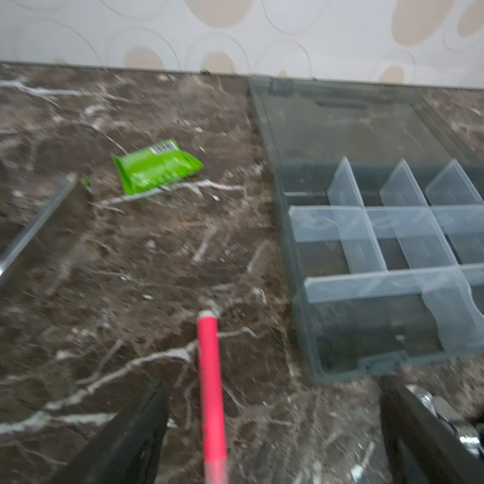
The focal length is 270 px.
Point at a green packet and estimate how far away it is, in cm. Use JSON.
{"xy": [156, 166], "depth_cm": 28.8}
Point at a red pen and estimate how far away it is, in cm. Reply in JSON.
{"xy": [211, 378], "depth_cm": 20.9}
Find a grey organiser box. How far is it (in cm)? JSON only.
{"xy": [430, 275], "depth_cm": 24.2}
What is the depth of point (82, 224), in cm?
26.4
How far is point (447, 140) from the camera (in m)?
0.42
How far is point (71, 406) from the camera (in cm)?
19.5
